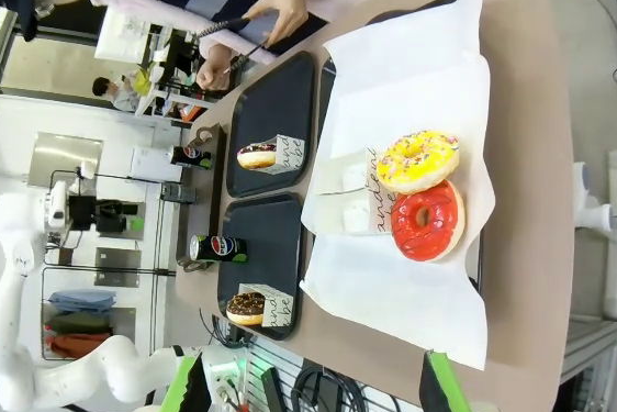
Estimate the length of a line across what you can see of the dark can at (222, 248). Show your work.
True span ≈ 11.9 cm
Endpoints: (190, 247), (246, 249)
Apparent span = √((246 - 190)² + (249 - 247)²) = 56 px
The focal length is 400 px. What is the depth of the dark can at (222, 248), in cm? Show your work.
Depth = focal length · true span / apparent span = 400 · 11.9 / 56 = 85.0 cm
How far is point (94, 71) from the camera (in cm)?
339.2
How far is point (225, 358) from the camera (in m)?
1.182
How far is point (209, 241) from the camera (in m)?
0.786
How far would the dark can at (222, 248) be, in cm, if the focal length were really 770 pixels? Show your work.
Depth = focal length · true span / apparent span = 770 · 11.9 / 56 = 163.6 cm
